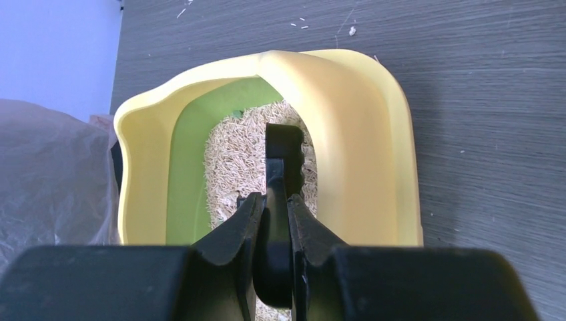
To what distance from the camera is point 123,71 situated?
609 millimetres

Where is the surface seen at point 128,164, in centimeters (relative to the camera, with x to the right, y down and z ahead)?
(-14.8, 0.1, 28.2)

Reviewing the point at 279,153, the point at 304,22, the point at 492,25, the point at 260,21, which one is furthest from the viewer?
the point at 260,21

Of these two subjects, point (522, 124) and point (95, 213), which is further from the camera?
point (95, 213)

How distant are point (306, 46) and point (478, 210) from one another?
23.8 cm

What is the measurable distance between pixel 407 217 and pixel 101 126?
350mm

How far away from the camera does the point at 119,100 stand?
0.611m

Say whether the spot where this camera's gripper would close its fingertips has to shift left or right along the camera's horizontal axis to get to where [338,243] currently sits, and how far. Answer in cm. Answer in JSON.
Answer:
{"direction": "right", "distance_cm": 2.0}

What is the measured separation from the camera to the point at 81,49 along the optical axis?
65.4 cm

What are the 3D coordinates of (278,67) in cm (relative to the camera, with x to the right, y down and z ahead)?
(0.0, -5.1, 15.4)

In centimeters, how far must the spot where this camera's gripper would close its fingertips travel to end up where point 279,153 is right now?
5.1

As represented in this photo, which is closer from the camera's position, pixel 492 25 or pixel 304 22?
pixel 492 25

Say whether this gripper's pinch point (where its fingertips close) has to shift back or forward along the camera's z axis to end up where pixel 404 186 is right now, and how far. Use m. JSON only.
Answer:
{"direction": "forward", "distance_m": 0.034}

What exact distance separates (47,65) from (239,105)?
544 millimetres

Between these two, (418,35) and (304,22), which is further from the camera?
(304,22)

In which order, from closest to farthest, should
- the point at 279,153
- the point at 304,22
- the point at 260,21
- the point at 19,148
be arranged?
the point at 279,153 → the point at 19,148 → the point at 304,22 → the point at 260,21

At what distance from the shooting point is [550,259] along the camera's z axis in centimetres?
20.0

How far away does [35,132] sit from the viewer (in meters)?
0.279

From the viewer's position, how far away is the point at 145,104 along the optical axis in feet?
0.843

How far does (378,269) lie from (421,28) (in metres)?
0.287

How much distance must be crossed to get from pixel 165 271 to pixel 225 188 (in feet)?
1.097

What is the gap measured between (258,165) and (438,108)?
193mm

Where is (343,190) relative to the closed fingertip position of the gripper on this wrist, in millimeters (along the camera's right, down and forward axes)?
(36, -5, 1)

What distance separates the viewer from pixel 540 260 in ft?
0.665

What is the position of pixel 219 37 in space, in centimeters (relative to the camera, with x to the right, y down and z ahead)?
(-8.8, -18.6, 42.3)

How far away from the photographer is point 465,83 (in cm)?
23.5

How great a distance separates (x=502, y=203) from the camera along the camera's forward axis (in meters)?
0.217
